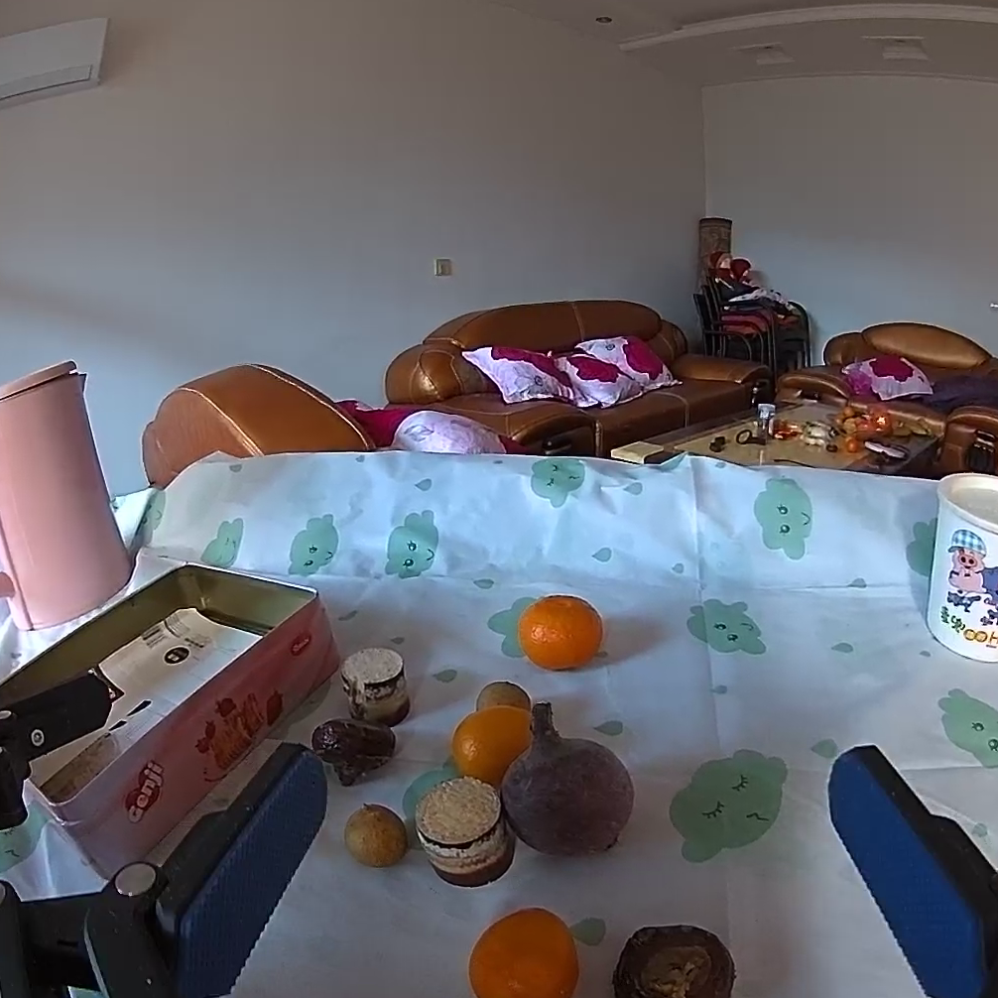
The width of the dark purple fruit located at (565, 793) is 4.7 centimeters.
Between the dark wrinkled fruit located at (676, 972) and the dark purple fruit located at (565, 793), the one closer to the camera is the dark wrinkled fruit.
